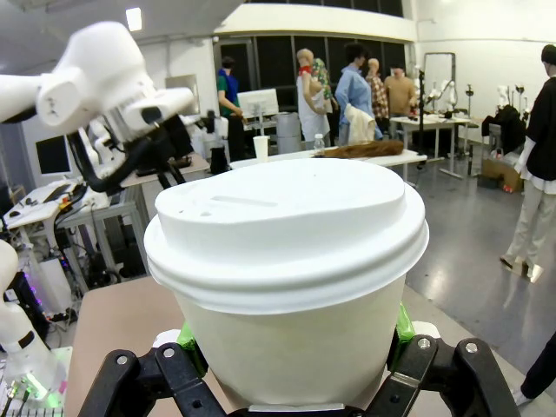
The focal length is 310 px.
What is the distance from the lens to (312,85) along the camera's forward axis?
2.946 m

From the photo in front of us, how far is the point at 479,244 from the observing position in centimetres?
250.0

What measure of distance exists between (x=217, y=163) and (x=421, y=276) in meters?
3.750

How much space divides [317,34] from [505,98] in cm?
409.0

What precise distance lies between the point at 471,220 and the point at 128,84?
3.436 metres

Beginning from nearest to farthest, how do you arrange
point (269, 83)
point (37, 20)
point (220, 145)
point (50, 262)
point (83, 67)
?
1. point (83, 67)
2. point (50, 262)
3. point (37, 20)
4. point (220, 145)
5. point (269, 83)

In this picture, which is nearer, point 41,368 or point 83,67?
point 83,67

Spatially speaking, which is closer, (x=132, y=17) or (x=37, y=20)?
(x=37, y=20)

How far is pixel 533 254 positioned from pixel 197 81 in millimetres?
6020

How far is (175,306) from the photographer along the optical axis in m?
0.739

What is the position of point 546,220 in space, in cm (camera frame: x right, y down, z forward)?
(202.3, 3.3, 177.5)

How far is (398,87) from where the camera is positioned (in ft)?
14.145

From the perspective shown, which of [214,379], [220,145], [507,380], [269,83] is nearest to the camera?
[214,379]

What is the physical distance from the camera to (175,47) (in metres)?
5.349

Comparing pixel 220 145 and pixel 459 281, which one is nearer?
pixel 459 281

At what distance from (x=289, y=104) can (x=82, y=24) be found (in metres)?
4.504

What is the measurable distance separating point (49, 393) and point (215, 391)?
0.513 metres

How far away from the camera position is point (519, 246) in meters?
2.007

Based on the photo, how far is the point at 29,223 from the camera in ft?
5.929

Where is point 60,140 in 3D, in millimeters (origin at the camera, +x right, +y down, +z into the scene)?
(-1954, -679, 2325)

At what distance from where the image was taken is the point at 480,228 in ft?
9.068

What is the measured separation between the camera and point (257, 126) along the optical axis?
16.419 feet

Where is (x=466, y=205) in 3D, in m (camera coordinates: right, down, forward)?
(2.223, -0.122, 3.276)
